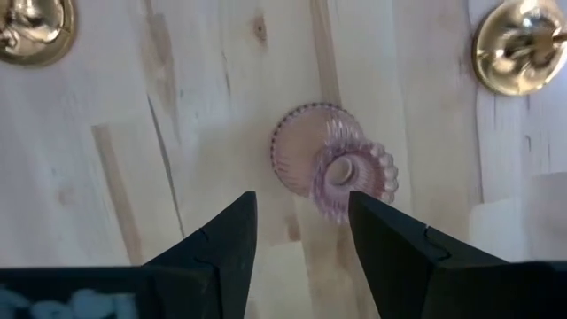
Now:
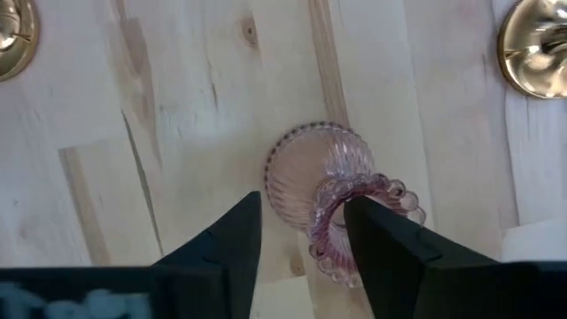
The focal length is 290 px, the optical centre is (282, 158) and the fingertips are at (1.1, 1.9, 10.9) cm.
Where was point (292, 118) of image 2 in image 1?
[294, 100]
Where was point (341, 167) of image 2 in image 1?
[336, 139]
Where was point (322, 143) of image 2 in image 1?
[322, 119]
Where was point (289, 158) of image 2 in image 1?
[293, 131]
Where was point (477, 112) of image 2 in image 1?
[452, 105]
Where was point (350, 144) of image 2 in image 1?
[345, 122]
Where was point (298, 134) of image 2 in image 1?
[301, 112]
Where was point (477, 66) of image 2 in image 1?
[453, 66]
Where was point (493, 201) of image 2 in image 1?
[463, 182]
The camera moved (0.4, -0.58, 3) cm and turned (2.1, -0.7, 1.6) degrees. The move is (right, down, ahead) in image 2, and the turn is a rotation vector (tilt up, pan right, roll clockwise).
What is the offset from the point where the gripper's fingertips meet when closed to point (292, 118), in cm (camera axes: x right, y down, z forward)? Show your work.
In image 1: (294, 100)
Lens distortion: small
With the camera's turn undone = (294, 100) rotated by (-2.1, 0.7, -1.6) degrees = (296, 111)
Disparity in y = 111 - 118 = -7 px, too small to triangulate
Depth by eye ~ 17.4 cm
Right of the camera = (x - centre x) * depth / focal length = (292 - 282) * 17.4 / 290 = 0.6 cm
Down from the camera = (y - centre y) * depth / focal length = (118 - 158) * 17.4 / 290 = -2.4 cm
Offset = (right, down, depth) - fingertips = (0.6, -2.4, 17.4) - (1.1, 1.9, 10.9) = (-0.5, -4.3, 6.5) cm
Between the fingers? no
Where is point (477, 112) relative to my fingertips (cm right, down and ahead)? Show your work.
In image 1: (452, 105)
Lens distortion: small
With the camera's turn undone = (452, 105) rotated by (-2.1, 0.7, -1.6) degrees = (454, 111)
Disparity in x = 454 - 477 = -23 px
Pixels from centre = 454 - 282 = 172 px
Depth = (focal length * move right - pixels from centre * move ahead) / disparity = (290 * 0.4 - 172 * 3) / (-23) = (116 - 516) / (-23) = -400 / (-23) = 17.4 cm
Right of the camera ~ 11.9 cm
Down from the camera ~ -2.8 cm
Offset = (right, down, depth) - fingertips = (11.9, -2.8, 17.4) - (1.1, 1.9, 10.9) = (10.8, -4.7, 6.5) cm
Between the fingers? no
